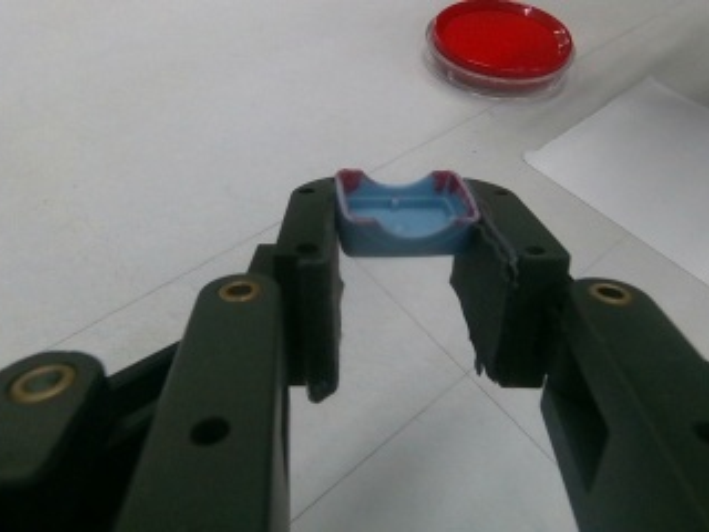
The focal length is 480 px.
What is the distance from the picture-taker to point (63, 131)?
0.225 metres

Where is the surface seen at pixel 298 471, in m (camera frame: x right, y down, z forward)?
(-0.016, 0.059, 0.139)

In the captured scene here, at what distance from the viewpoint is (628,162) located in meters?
0.221

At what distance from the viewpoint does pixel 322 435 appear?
14.5 cm

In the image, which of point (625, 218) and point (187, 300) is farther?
point (625, 218)

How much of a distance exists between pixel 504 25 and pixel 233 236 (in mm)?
196

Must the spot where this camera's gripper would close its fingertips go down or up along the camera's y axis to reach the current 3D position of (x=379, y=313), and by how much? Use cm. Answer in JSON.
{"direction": "down", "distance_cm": 2.2}

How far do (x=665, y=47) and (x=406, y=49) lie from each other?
0.516 feet

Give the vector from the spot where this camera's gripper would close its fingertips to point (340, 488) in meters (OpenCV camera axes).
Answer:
(-0.011, 0.068, 0.029)

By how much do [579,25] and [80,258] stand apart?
0.305 meters

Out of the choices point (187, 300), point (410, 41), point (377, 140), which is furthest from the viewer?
point (410, 41)

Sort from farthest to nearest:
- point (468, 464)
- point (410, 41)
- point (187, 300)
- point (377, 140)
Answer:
point (410, 41) → point (377, 140) → point (187, 300) → point (468, 464)

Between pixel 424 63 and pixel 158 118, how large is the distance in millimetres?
143

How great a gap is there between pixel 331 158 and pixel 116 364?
0.397 ft

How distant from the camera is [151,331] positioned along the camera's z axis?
0.542ft

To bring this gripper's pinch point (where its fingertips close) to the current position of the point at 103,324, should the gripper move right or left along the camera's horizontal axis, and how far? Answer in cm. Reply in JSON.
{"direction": "left", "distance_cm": 9.3}

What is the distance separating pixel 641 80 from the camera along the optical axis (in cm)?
26.0

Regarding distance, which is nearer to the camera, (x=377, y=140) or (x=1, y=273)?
(x=1, y=273)

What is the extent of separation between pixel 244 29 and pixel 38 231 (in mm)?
166

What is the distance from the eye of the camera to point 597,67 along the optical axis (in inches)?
10.52

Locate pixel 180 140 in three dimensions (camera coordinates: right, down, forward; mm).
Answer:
(-80, -58, 223)

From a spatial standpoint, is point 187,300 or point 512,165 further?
point 512,165

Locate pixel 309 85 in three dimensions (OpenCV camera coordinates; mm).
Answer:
(-23, -94, 251)

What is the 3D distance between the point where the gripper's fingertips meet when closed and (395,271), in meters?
0.075

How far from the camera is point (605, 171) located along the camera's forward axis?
217 mm

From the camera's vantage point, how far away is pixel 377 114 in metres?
0.238

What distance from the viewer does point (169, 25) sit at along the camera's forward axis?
28.2 centimetres
